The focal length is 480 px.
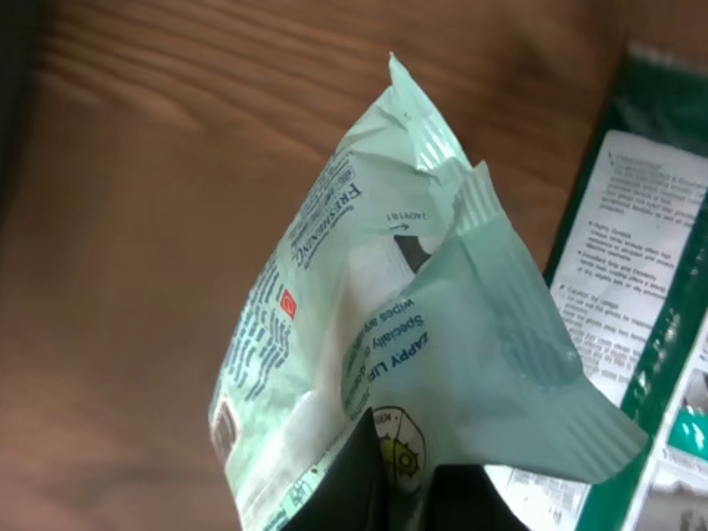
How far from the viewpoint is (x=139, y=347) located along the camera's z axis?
0.28 meters

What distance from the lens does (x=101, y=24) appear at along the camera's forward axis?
0.29 m

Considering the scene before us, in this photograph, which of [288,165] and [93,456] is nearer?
[288,165]

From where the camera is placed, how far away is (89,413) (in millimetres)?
287

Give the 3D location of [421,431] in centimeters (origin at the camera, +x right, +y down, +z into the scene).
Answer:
(1.0, 2.5, 7.3)

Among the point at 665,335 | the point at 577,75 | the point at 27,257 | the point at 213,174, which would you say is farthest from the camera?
the point at 27,257

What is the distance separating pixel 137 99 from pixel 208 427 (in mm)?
188

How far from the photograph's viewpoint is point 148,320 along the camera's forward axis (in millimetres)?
280

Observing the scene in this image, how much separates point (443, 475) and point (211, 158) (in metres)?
0.24

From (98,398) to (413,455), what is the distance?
267mm

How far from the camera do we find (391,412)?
75 millimetres

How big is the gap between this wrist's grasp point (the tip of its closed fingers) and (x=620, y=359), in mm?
169

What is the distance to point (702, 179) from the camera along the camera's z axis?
0.21m

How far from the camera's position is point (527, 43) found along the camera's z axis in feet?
0.78

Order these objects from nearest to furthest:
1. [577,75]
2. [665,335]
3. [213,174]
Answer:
[665,335], [577,75], [213,174]

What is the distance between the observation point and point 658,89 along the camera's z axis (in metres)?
0.22

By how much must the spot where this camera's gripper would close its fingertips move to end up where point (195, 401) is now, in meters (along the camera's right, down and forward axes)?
(-0.095, 0.042, 0.179)

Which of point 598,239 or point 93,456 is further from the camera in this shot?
point 93,456

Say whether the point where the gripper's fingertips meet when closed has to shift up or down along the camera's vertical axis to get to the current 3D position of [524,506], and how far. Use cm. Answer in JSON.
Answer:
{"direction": "down", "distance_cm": 8.3}

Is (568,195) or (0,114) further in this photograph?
(0,114)

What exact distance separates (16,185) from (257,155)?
0.484 ft

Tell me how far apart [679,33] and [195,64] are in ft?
0.84

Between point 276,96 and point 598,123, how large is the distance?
6.69 inches

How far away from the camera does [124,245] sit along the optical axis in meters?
0.28

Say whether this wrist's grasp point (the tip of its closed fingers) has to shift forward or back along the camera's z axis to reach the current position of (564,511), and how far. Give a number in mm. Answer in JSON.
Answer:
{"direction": "forward", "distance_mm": 123}

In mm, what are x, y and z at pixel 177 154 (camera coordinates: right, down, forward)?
(-97, -62, 278)

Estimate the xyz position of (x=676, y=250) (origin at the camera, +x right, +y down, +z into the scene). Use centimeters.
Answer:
(15.1, -0.7, 21.0)
